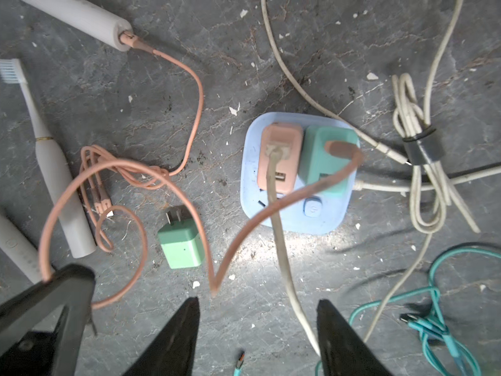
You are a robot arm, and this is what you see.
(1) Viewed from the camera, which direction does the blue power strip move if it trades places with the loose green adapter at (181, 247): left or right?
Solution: left
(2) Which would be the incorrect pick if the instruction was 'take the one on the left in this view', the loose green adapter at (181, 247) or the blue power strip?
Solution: the blue power strip
